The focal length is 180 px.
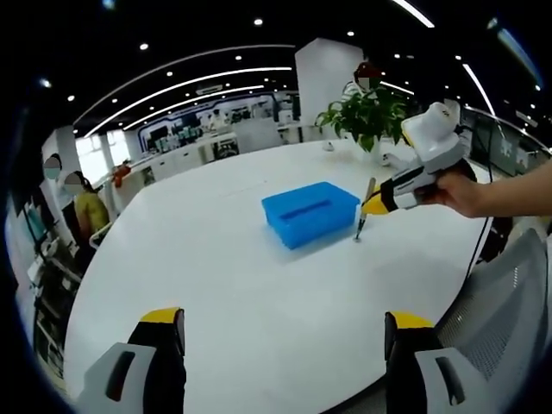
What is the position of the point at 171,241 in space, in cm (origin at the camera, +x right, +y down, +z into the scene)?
(-27.6, 4.3, 37.6)

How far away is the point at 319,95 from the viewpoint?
2.586 metres

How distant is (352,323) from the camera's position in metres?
0.193

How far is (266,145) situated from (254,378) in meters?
1.765

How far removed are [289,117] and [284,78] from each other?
84.03 inches

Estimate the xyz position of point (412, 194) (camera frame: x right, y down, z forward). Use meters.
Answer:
(0.161, -0.036, 0.188)

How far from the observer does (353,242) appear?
12.39 inches

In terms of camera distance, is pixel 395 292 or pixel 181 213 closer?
pixel 395 292

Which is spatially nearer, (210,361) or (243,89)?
(210,361)

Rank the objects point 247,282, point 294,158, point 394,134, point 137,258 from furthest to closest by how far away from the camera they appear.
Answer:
point 294,158 > point 394,134 > point 137,258 > point 247,282

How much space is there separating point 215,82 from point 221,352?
5.424 m

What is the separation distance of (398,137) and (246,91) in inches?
190.37

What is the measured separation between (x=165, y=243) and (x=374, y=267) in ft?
1.473

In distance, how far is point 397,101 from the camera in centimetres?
50.6

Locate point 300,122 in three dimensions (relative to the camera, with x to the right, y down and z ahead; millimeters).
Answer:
(282, -1914, 3067)

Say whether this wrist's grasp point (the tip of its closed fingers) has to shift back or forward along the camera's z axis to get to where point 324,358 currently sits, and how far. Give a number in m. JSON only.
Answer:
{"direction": "forward", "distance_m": 0.045}

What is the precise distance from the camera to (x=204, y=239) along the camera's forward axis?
0.370m

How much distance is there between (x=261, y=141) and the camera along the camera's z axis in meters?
1.611

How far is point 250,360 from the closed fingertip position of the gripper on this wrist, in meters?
0.122

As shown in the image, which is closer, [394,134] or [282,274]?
[282,274]

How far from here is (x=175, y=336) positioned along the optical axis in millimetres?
64

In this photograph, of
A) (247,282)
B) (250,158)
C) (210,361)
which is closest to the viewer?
(210,361)

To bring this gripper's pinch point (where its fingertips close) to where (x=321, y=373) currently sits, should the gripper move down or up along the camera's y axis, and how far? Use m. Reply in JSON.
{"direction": "down", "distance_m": 0.106}

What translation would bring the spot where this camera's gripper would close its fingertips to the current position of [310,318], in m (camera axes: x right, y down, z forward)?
(0.029, 0.063, 0.092)

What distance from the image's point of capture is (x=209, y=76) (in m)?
2.934

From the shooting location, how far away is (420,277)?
22.4cm

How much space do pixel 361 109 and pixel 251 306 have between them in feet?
2.291
